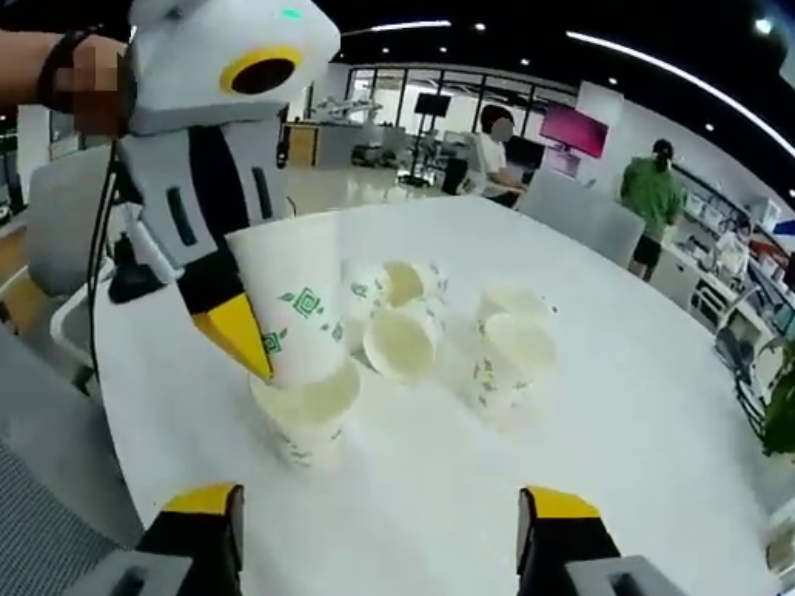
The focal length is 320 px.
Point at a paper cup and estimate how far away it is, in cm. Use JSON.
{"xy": [287, 257], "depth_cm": 13.6}
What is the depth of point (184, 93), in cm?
6.9
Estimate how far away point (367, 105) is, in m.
4.199
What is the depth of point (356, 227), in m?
0.634
